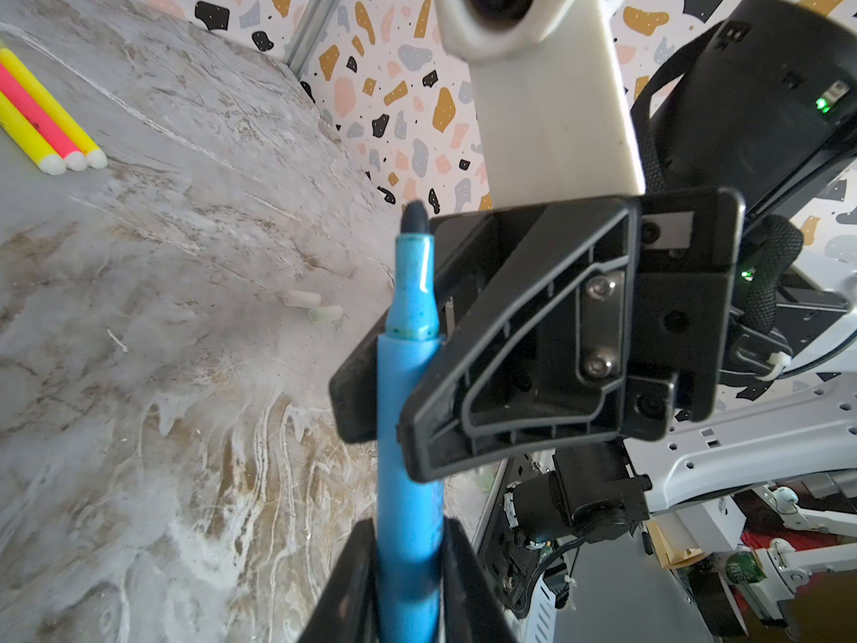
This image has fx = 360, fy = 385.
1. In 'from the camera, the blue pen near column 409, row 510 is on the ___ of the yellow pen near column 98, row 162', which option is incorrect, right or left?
Left.
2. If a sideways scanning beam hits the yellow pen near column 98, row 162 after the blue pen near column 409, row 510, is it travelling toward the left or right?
Left.
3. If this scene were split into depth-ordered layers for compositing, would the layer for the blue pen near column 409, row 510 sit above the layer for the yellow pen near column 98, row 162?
Yes.
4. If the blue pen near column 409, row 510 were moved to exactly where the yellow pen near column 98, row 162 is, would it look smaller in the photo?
Yes.
